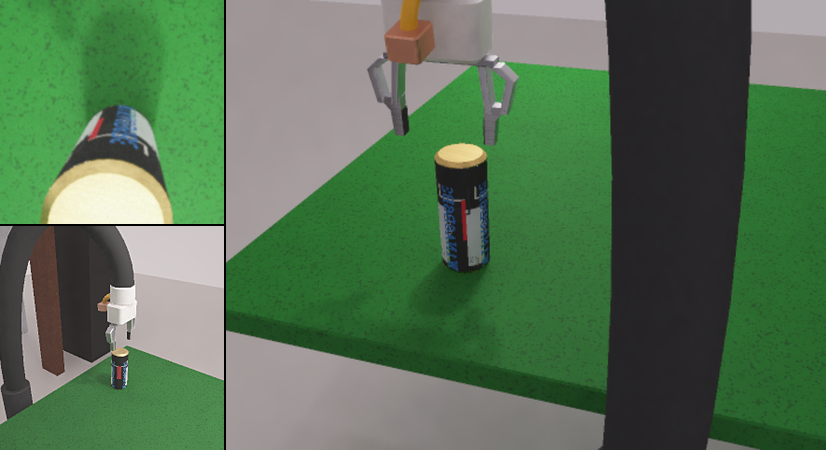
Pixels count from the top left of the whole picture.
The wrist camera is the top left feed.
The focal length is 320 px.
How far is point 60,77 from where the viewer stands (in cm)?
25.1

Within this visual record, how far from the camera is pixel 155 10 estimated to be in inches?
9.32

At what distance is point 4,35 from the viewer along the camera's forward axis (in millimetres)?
248

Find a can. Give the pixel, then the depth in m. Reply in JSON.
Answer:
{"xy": [109, 200], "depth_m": 0.124}

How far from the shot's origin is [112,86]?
0.25m

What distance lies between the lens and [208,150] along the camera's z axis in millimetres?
255

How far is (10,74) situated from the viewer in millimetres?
253

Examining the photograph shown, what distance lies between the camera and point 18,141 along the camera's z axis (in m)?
0.26
